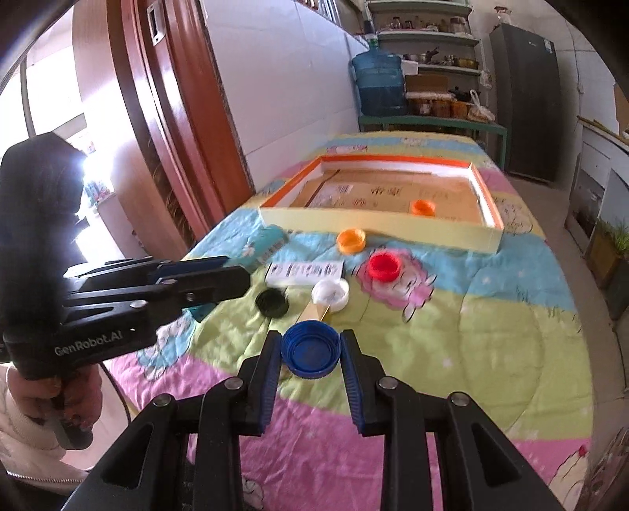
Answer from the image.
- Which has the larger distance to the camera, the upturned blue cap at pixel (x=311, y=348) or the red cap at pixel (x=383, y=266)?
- Farther: the red cap
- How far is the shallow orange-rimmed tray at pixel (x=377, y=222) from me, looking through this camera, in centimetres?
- Roughly 24.8cm.
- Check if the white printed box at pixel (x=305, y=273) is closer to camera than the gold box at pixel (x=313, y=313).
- Nope.
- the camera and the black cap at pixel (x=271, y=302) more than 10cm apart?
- Yep.
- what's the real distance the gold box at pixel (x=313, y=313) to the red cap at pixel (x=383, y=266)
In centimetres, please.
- It's about 8.5cm.
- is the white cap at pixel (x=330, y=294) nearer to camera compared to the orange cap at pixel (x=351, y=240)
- Yep.
